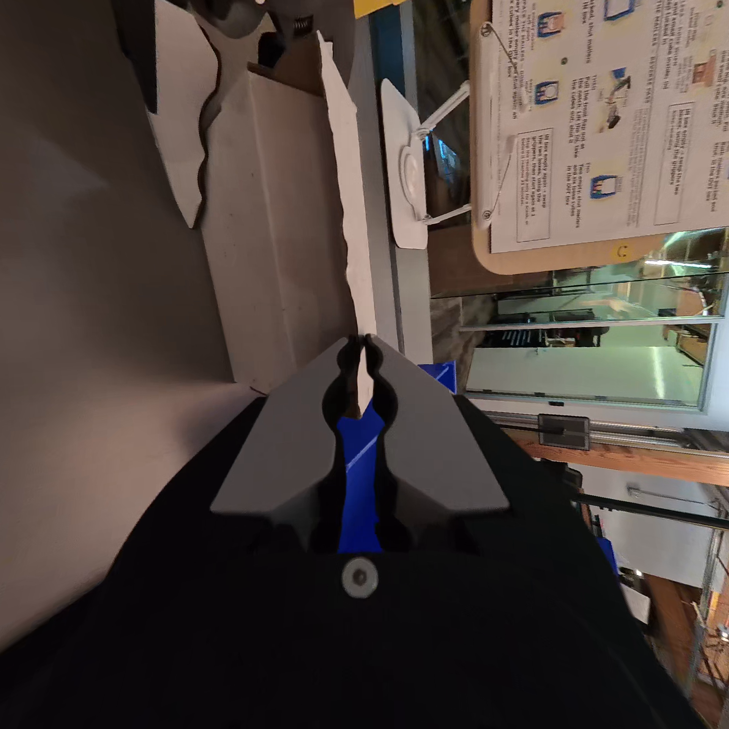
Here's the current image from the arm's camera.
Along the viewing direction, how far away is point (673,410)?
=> roughly 323.7 cm
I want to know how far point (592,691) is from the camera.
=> roughly 3.9 cm
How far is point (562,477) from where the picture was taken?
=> roughly 251.4 cm
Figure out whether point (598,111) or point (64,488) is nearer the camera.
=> point (64,488)
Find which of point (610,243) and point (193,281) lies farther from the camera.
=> point (610,243)
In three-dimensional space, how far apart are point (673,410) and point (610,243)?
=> roughly 415.1 cm
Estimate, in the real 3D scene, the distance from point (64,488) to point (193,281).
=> roughly 13.3 cm
